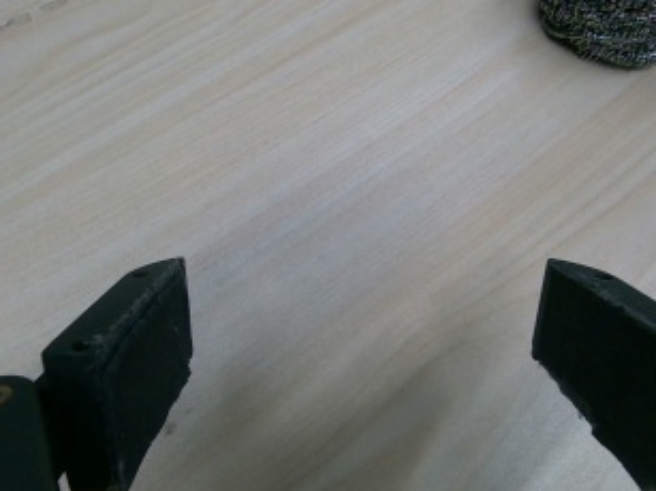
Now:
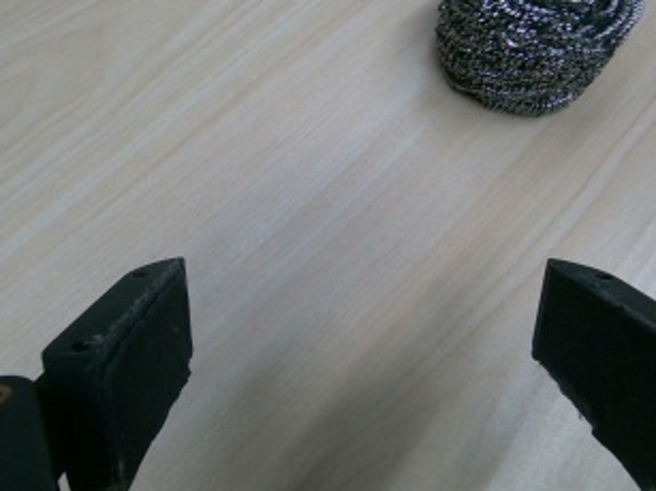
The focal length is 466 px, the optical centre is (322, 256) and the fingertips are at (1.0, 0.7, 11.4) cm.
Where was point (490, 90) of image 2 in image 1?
[590, 36]
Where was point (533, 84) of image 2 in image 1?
[635, 29]
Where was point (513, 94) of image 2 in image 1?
[613, 41]
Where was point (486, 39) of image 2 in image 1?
out of view
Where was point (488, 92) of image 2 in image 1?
[588, 38]
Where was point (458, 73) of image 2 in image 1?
[559, 20]
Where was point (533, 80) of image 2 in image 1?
[637, 23]
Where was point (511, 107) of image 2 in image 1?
[606, 57]
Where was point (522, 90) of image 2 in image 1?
[623, 36]
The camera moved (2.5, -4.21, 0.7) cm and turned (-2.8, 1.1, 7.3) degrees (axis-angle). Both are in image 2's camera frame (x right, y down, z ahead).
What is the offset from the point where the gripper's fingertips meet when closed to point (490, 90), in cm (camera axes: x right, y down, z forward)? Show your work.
Match in image 1: (590, 36)
Lens distortion: small
Without the rotation = (590, 36) rotated by (2.8, -1.1, -7.3) degrees = (553, -23)
Disparity in y = -23 - 90 = -113 px
Pixels from centre = -23 - 256 = -279 px
Depth = (focal length × move down - pixels from centre × move ahead) / disparity = (466 × (-4.21) - (-279) × 0.7) / (-113) = (-1961.86 - (-195.3)) / (-113) = -1766.56 / (-113) = 15.6 cm
Right of the camera = (x - centre x) × depth / focal length = (490 - 322) × 15.6 / 466 = 5.6 cm
Down from the camera = (y - centre y) × depth / focal length = (90 - 256) × 15.6 / 466 = -5.6 cm
From the fingertips = (right, down, depth) - fingertips = (5.6, -5.6, 15.6) - (1.0, 0.7, 11.4) = (4.6, -6.3, 4.2) cm
Between the fingers? no
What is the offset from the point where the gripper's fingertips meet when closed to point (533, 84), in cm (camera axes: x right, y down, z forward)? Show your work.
Match in image 1: (635, 29)
Lens distortion: small
Without the rotation = (635, 29) rotated by (2.8, -1.1, -7.3) degrees = (597, -35)
Disparity in y = -35 - 84 = -119 px
Pixels from centre = -35 - 256 = -291 px
Depth = (focal length × move down - pixels from centre × move ahead) / disparity = (466 × (-4.21) - (-291) × 0.7) / (-119) = (-1961.86 - (-203.7)) / (-119) = -1758.16 / (-119) = 14.8 cm
Right of the camera = (x - centre x) × depth / focal length = (533 - 322) × 14.8 / 466 = 6.7 cm
Down from the camera = (y - centre y) × depth / focal length = (84 - 256) × 14.8 / 466 = -5.5 cm
From the fingertips = (right, down, depth) - fingertips = (6.7, -5.5, 14.8) - (1.0, 0.7, 11.4) = (5.7, -6.2, 3.4) cm
Between the fingers? no
